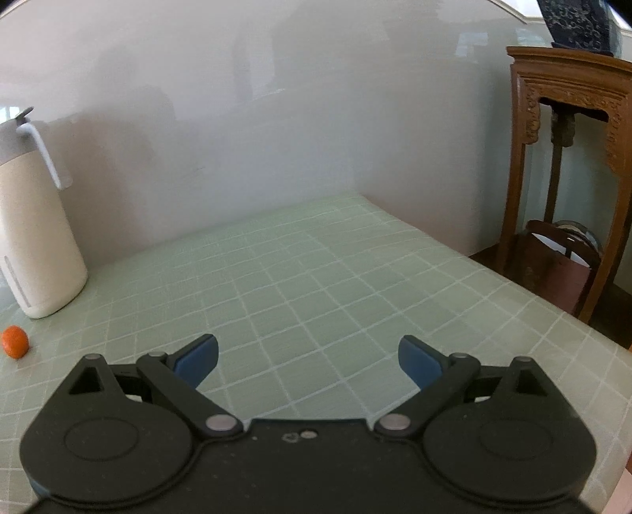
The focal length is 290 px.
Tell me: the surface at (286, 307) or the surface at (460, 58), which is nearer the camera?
The surface at (286, 307)
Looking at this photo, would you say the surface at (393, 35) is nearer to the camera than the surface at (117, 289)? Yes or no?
No
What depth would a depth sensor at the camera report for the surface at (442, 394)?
6.6 cm
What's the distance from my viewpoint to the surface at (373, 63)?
44.0 cm
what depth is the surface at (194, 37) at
31.8 cm
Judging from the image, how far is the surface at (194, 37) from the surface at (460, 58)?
58.0 cm
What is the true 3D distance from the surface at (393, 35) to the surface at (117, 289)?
64.1 cm
